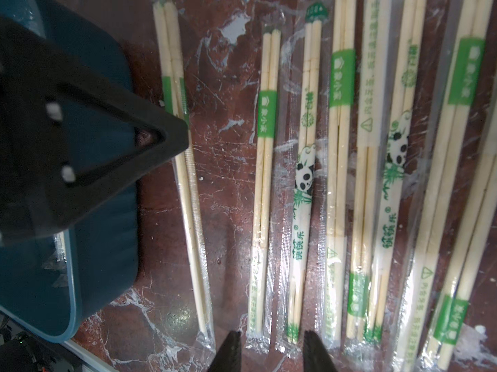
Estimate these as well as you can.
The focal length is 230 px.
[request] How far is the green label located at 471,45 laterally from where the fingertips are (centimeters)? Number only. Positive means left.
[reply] -9.1
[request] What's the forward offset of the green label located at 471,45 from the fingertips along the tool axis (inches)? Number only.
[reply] 2.5
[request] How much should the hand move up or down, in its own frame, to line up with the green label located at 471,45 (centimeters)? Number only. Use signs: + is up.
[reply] 10.2
